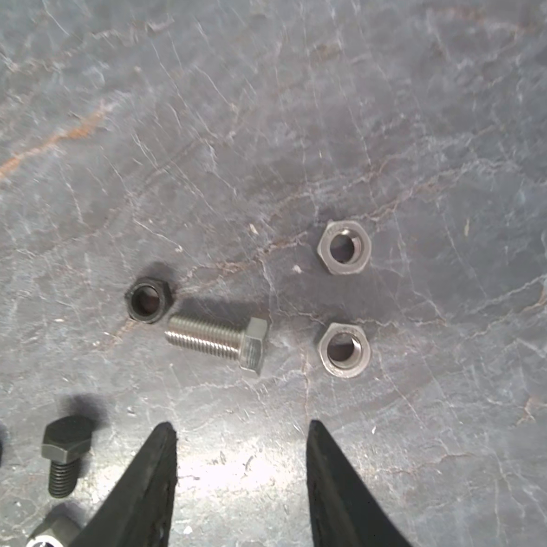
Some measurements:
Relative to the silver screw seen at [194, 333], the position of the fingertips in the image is lower.
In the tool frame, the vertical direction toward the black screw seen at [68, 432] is down.
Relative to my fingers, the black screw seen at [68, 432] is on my left.
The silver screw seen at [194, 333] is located 6.5 centimetres from the end effector's fingertips.
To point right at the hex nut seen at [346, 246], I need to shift 5.6 centimetres right and 2.4 centimetres up.
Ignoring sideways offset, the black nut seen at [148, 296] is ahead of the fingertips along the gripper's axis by 8.0 centimetres.
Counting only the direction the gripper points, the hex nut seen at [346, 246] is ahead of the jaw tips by 8.5 centimetres.
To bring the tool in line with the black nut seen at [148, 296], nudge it left.
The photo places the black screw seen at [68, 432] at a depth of 15.7 centimetres.
